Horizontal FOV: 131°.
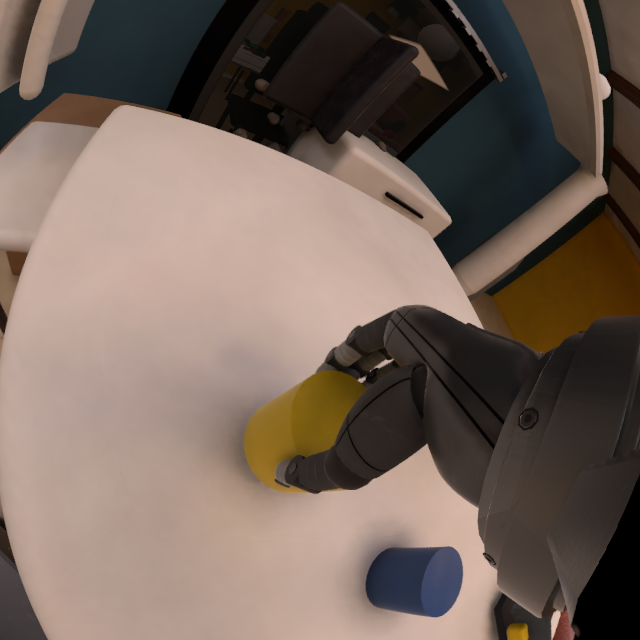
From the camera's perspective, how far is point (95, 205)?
19.7cm

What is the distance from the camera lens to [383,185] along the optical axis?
104.9cm

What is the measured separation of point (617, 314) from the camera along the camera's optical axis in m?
2.999

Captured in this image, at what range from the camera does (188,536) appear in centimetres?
12.6

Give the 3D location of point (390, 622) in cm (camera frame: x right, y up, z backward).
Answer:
(6.7, -28.7, -14.6)

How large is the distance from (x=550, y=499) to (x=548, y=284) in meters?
6.098

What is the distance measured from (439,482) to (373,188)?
1070 millimetres

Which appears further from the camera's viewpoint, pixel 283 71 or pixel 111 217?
pixel 283 71

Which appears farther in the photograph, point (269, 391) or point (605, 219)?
point (605, 219)

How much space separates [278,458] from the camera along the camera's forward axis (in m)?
0.131

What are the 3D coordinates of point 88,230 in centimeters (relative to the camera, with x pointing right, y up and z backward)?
(-20.9, 8.1, -18.3)

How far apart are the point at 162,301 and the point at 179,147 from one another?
275 mm

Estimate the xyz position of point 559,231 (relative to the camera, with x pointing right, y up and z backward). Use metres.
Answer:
(4.053, 1.498, -3.343)

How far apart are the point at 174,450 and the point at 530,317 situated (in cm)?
604.4

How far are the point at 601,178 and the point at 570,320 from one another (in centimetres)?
392.3

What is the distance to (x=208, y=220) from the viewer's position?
283mm

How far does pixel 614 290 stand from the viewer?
10.005 feet

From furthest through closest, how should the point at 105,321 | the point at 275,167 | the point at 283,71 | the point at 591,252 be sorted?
the point at 591,252 → the point at 283,71 → the point at 275,167 → the point at 105,321

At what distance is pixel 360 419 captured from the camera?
0.256 ft

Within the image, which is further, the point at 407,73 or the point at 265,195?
the point at 407,73

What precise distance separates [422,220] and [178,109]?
1284mm

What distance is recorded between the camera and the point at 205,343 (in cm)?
21.1

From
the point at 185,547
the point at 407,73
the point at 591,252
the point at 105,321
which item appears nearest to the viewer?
the point at 185,547
